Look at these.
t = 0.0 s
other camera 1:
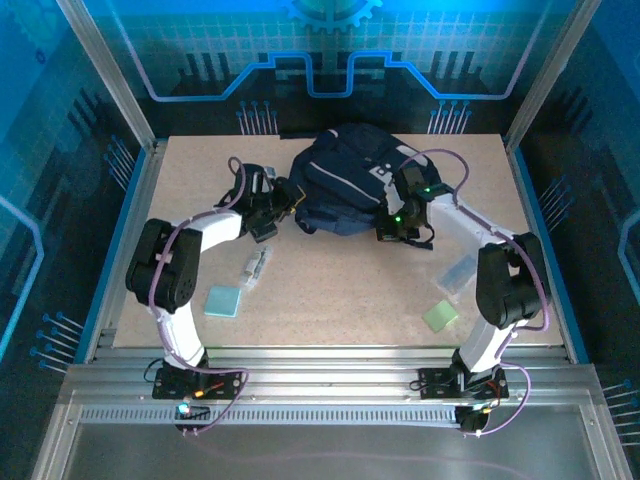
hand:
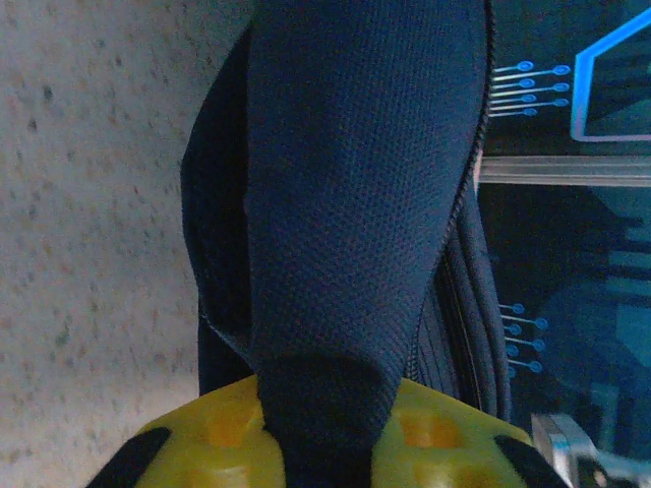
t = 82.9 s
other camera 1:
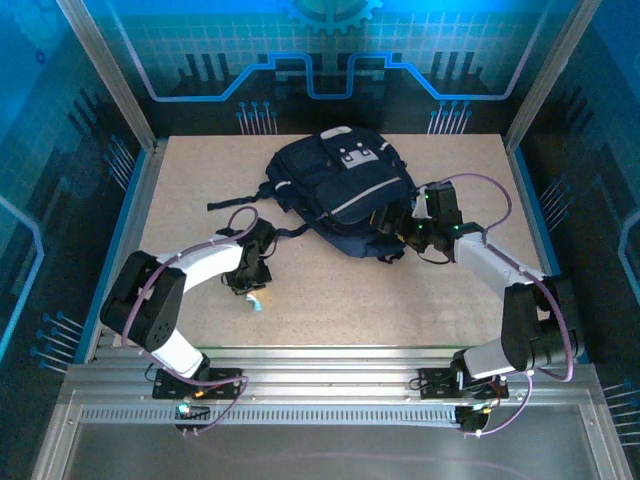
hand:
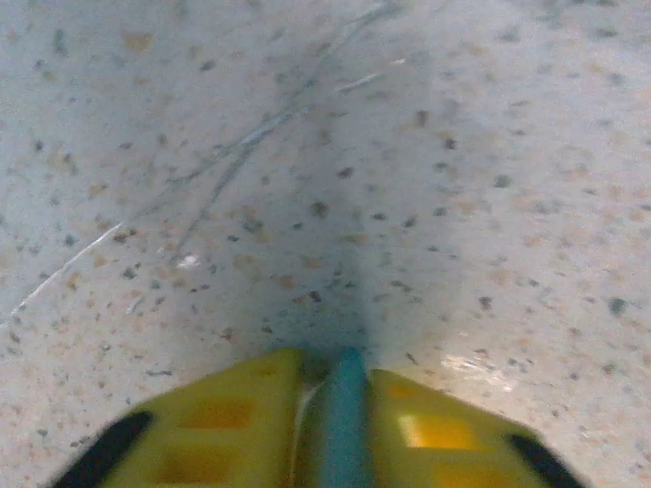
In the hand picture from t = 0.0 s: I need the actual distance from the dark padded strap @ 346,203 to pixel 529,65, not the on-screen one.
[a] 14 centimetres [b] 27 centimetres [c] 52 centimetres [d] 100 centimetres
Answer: [c]
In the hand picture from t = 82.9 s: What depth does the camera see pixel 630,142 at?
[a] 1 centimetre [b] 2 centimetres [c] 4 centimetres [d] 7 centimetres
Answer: [d]
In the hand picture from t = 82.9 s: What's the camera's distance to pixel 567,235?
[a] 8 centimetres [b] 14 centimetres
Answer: [a]
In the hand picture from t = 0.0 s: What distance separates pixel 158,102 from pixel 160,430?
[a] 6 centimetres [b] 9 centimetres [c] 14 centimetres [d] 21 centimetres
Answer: [c]
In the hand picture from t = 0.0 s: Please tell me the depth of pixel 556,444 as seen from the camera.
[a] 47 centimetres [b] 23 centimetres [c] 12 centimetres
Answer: [b]
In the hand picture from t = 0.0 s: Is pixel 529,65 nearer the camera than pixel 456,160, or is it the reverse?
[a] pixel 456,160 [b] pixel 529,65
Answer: [a]
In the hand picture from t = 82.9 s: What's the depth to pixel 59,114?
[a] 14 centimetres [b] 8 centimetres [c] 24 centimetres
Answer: [b]
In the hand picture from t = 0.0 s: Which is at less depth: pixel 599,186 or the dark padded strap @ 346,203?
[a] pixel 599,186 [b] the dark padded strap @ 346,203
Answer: [b]
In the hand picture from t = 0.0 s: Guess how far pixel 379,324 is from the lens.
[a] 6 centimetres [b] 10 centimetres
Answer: [a]
